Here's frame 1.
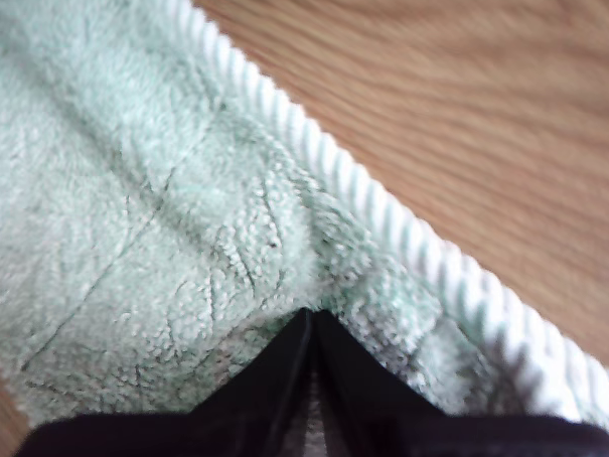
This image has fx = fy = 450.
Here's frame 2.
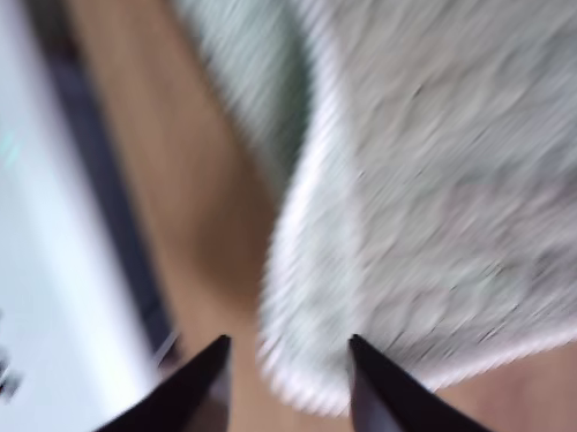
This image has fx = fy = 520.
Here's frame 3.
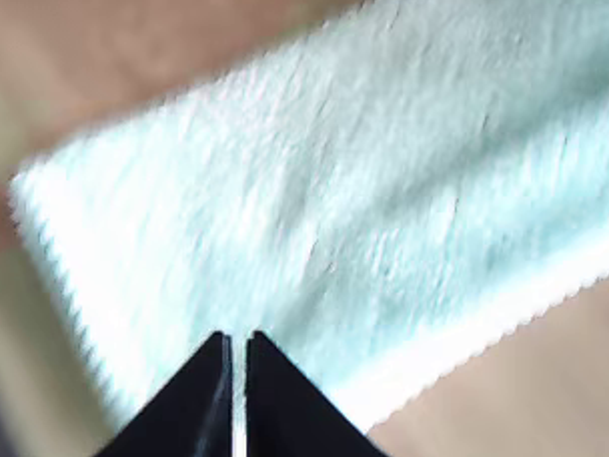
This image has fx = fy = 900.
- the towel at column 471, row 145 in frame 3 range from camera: 30.9 cm
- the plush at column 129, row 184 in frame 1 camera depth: 14.3 cm
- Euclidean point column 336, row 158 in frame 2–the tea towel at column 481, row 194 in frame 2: 6.5 cm
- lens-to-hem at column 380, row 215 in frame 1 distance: 11.9 cm
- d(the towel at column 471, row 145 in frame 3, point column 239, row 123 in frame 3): 8.0 cm
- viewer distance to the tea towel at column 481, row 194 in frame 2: 22.7 cm
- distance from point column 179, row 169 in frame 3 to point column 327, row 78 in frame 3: 6.5 cm
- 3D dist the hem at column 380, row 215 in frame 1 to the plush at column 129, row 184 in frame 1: 7.9 cm
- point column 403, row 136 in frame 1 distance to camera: 12.8 cm
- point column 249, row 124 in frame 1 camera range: 13.2 cm
